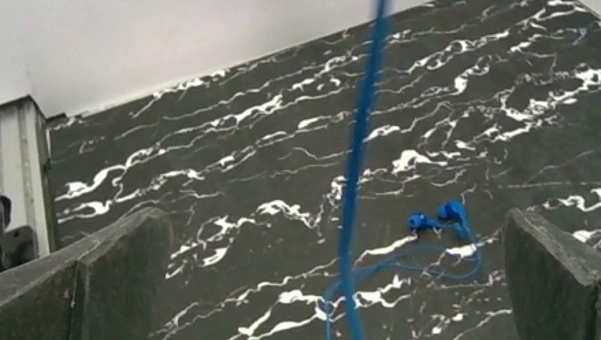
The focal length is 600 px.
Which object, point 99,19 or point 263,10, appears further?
point 263,10

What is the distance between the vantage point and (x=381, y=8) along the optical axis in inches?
31.46

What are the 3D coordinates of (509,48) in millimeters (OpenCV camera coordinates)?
(266, -154, 726)

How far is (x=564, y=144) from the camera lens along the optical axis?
1.987ft

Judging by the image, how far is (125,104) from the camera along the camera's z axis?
2.485 ft

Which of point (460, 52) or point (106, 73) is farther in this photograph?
point (106, 73)

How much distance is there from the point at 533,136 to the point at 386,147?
160 mm

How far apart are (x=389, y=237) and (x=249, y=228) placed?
138 millimetres

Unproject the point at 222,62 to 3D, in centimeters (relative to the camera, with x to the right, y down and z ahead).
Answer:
(-10.0, -14.1, 79.0)

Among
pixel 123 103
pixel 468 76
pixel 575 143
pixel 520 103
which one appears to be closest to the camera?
pixel 575 143

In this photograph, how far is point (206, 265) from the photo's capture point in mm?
572

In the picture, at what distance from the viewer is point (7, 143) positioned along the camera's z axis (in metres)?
0.738

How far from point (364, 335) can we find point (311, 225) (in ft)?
0.418

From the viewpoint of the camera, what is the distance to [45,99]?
31.22 inches

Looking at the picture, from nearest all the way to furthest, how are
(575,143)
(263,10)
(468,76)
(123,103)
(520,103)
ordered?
(575,143)
(520,103)
(468,76)
(123,103)
(263,10)

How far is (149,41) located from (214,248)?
0.333 m

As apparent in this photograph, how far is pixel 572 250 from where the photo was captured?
0.345ft

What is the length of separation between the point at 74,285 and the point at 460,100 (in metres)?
0.622

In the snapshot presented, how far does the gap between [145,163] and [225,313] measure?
22.3 centimetres

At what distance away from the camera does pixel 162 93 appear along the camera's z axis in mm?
762

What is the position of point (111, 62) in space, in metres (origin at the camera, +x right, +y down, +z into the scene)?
(-0.240, -0.139, 0.788)

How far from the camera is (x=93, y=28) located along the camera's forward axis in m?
0.748
